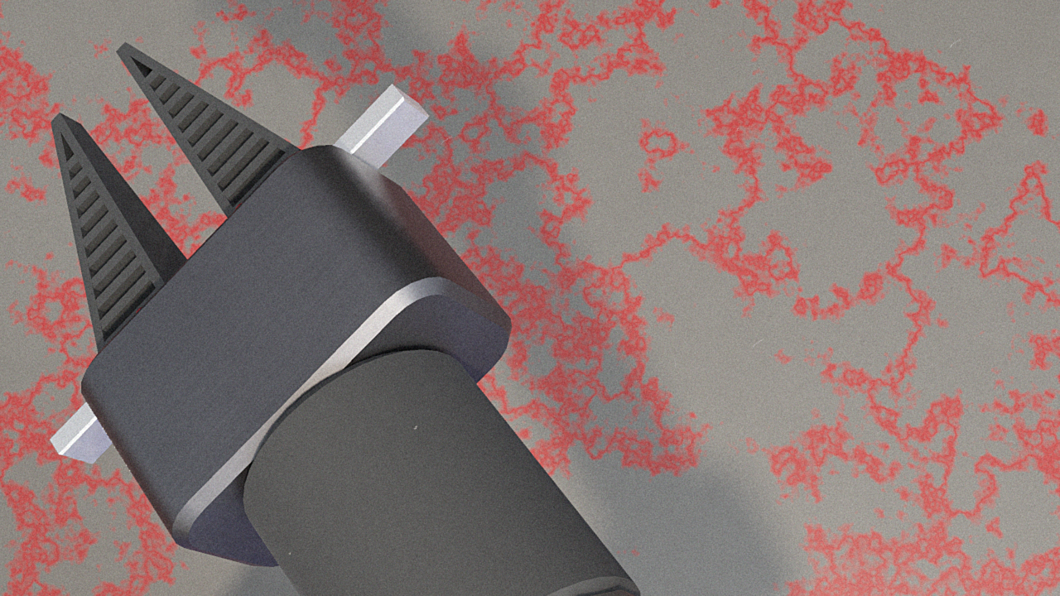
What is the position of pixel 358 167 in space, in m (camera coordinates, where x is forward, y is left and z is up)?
(0.424, 0.039, 0.030)

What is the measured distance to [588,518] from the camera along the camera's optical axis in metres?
1.597

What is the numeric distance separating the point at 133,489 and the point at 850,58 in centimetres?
74.3

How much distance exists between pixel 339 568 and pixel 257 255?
77mm

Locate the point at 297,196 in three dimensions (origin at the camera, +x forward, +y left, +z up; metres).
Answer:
(0.413, 0.052, 0.023)

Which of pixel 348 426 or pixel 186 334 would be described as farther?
pixel 186 334

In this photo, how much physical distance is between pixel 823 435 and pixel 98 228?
1.215 meters

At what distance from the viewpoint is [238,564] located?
159.1cm

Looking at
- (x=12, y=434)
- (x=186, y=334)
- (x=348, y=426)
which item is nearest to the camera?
(x=348, y=426)

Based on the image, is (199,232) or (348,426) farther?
(199,232)

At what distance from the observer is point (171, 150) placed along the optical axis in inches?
65.47

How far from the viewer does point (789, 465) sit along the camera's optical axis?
1605 millimetres

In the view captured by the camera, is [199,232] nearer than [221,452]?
No

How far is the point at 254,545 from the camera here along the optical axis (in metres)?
0.426

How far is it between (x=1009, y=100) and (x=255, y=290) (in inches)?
53.61

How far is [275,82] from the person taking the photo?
1.675m

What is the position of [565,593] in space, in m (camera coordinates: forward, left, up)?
(0.364, -0.007, -0.058)

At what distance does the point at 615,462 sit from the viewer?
160.6 centimetres

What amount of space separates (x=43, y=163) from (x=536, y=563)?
1.377 meters

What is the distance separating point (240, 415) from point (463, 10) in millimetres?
1316

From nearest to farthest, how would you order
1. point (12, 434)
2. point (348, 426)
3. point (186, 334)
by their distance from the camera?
point (348, 426) → point (186, 334) → point (12, 434)

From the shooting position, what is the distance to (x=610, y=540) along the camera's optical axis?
1593 millimetres

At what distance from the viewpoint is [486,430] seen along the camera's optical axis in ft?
1.286
